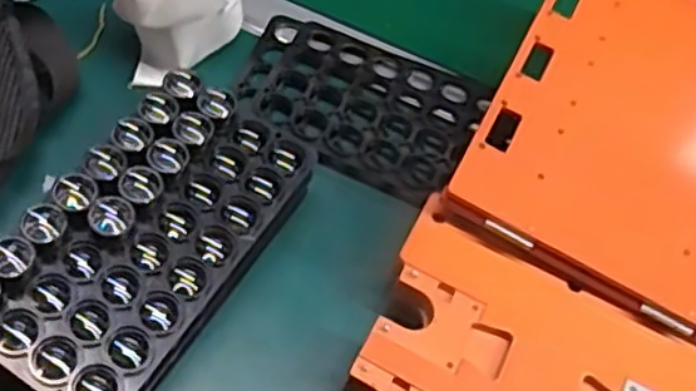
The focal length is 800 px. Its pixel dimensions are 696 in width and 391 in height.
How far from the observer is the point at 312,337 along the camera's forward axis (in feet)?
1.417

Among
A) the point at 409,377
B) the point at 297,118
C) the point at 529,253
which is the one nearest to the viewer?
the point at 409,377

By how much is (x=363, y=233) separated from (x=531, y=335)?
113 millimetres

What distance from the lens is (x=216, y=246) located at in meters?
0.404

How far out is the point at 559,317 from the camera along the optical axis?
42.4 centimetres

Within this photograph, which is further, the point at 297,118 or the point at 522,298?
the point at 297,118

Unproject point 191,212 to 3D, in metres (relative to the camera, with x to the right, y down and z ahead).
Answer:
(-0.082, 0.009, 0.409)

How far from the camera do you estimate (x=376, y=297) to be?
457mm

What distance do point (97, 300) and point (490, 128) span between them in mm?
231

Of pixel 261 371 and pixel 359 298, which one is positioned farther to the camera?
pixel 359 298

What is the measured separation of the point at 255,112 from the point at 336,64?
0.229ft

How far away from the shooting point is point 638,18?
0.529 m

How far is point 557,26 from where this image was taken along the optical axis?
50.9 cm

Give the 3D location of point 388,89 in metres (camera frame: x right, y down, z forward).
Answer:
(0.024, -0.069, 0.528)

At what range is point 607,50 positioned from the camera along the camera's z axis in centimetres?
50.7

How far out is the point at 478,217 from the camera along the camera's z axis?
0.430 meters

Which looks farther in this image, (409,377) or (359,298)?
(359,298)

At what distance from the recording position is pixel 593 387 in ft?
1.338

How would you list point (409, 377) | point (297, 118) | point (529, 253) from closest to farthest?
point (409, 377)
point (529, 253)
point (297, 118)

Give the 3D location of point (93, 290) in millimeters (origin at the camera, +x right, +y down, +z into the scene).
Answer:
(-124, 46, 375)

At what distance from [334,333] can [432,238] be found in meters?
0.073

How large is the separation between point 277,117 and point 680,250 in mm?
230

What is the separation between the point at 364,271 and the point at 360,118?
0.101 metres
